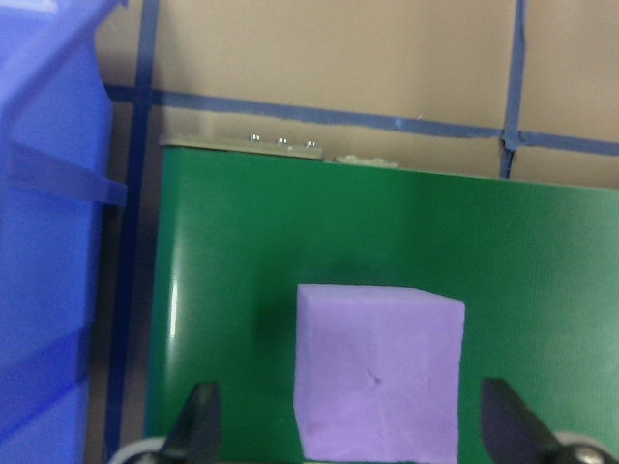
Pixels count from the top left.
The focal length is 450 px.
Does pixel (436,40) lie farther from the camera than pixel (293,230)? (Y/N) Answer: Y.
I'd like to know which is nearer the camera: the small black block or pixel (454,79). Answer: This photo doesn't show any small black block.
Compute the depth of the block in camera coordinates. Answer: Around 0.176 meters.
